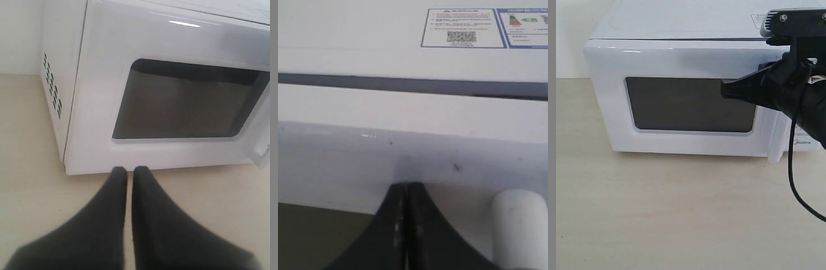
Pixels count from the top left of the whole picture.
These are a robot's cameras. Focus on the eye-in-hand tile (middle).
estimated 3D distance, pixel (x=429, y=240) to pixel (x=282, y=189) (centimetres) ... 8.3
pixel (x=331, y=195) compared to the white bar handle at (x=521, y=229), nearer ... white bar handle at (x=521, y=229)
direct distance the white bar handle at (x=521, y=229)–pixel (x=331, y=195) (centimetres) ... 7.6
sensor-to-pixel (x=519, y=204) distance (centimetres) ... 10.5
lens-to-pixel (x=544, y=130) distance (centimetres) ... 10.3
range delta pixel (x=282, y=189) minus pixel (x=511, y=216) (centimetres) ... 3.3
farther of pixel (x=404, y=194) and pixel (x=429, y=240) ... pixel (x=404, y=194)
